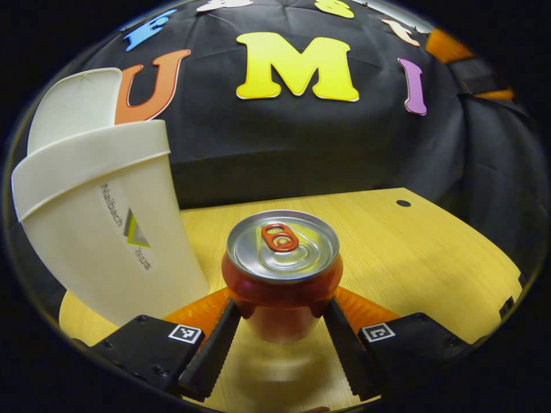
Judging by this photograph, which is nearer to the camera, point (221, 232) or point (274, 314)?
point (274, 314)

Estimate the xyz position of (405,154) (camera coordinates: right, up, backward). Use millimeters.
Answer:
(472, 222, -525)

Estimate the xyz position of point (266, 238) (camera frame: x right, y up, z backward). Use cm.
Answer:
(-0.5, -1.9, -9.7)

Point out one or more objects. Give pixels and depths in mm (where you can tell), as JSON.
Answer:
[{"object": "desk", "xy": [424, 252], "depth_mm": 301}, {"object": "can", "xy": [282, 269], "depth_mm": 82}, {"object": "open bin", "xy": [108, 229]}]

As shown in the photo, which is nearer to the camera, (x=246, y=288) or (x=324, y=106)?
(x=246, y=288)

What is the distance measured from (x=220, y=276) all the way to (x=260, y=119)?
41.7 cm

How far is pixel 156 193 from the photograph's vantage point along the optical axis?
0.543 feet

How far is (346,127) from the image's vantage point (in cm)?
46.3

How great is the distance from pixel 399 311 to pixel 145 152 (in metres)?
0.397

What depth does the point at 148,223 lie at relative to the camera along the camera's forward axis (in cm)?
15.7

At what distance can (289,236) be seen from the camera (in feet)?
0.320

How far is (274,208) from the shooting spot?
528mm

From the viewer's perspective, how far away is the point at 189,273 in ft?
0.732

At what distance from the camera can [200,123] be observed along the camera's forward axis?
1.303ft

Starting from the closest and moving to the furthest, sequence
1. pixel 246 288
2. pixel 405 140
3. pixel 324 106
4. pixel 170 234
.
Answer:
pixel 246 288 → pixel 170 234 → pixel 324 106 → pixel 405 140

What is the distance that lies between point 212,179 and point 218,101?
0.807 ft

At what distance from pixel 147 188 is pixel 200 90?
0.385 metres

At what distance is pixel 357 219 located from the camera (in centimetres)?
44.4
